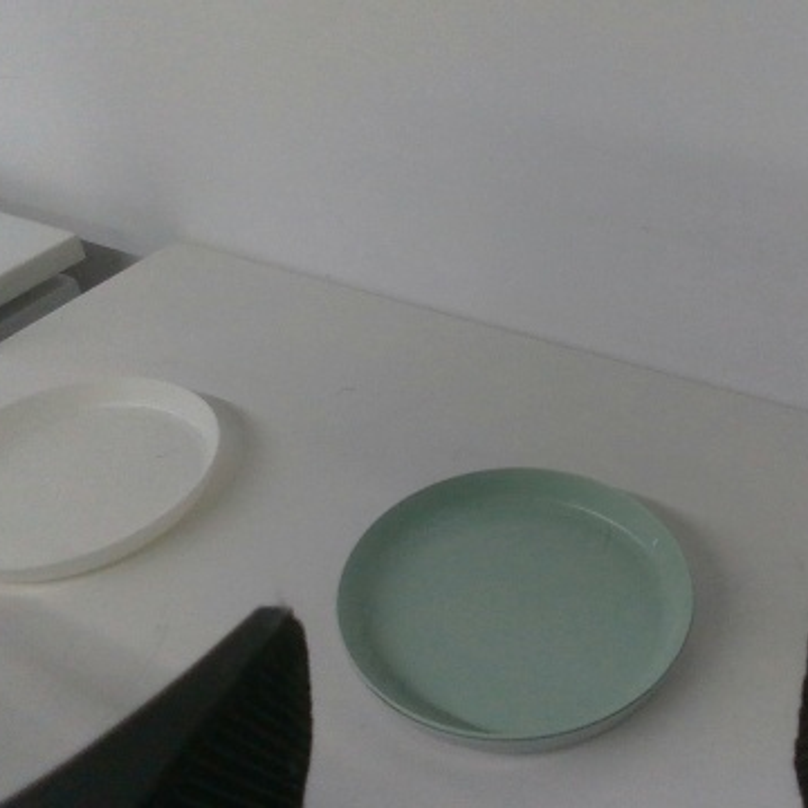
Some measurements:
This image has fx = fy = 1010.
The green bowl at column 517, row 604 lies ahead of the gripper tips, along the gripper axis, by 364 millimeters.
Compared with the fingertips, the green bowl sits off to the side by 2 millimeters to the left.
